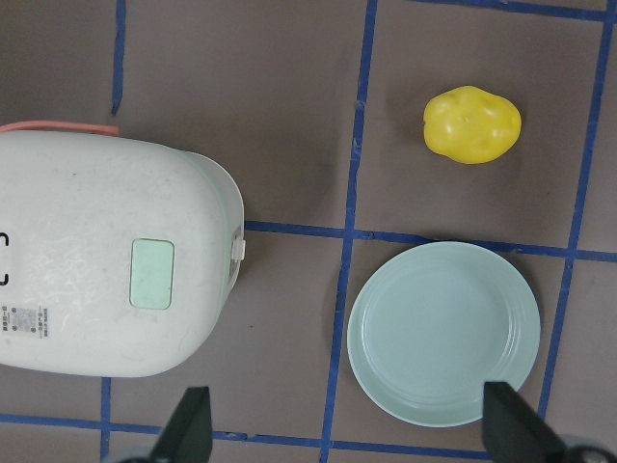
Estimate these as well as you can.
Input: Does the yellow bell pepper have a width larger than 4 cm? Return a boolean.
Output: true
